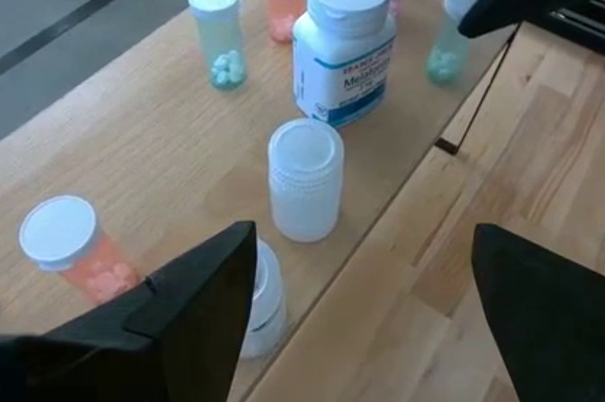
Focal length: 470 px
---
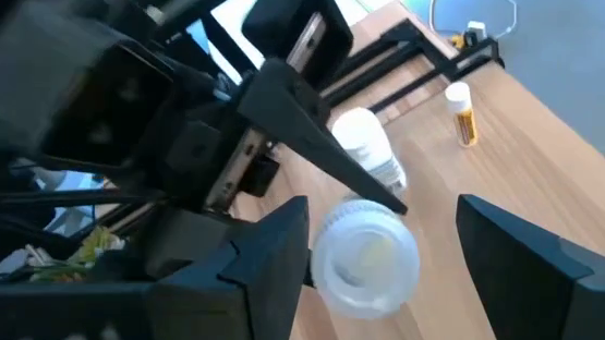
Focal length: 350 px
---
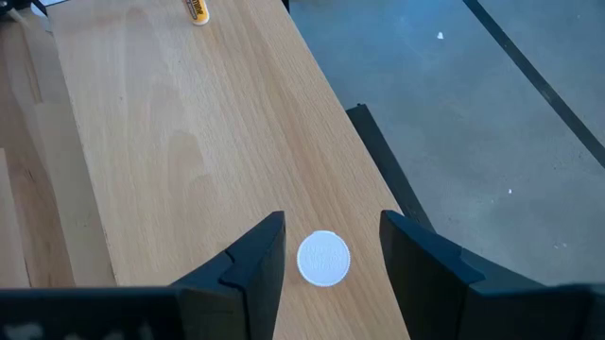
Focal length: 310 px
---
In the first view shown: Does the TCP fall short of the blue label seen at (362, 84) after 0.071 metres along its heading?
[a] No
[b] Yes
b
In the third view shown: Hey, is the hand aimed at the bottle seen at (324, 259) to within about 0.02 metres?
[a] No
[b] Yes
a
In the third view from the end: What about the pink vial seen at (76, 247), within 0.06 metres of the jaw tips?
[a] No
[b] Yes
a
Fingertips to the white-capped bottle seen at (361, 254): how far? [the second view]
0.016 metres
